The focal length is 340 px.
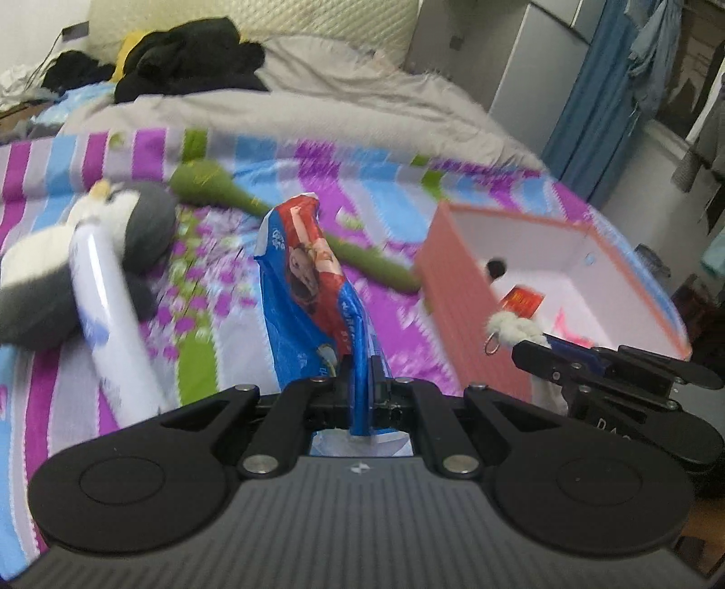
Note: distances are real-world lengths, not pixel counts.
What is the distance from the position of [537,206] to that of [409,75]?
74.1 centimetres

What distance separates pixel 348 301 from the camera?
135mm

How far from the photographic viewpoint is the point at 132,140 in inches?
18.64

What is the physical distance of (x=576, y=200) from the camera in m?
0.780

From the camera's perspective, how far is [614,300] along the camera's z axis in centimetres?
46.5

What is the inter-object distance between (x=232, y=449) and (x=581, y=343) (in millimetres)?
535

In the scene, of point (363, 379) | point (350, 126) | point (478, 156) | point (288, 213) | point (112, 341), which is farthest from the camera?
point (478, 156)

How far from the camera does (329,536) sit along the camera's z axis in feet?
0.132

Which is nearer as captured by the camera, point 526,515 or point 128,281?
point 526,515

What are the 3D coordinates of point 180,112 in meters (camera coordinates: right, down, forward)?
(-0.352, -0.337, 0.531)

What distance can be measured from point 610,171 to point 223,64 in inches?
91.78

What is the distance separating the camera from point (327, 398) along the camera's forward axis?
0.310ft

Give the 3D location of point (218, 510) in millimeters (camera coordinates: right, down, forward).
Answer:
(-23, 37, 43)

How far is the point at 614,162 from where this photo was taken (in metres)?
1.710

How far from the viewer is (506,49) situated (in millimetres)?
1495

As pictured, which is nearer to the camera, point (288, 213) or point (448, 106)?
point (288, 213)

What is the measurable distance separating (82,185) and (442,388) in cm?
68.3

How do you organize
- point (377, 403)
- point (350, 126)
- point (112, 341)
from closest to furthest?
point (377, 403) < point (112, 341) < point (350, 126)

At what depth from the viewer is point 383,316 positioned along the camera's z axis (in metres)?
0.430

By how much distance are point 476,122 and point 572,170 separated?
1573 millimetres

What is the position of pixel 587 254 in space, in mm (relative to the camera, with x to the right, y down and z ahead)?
(421, -56, 526)

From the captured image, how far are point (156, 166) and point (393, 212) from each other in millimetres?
445

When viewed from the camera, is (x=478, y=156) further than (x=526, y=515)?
Yes
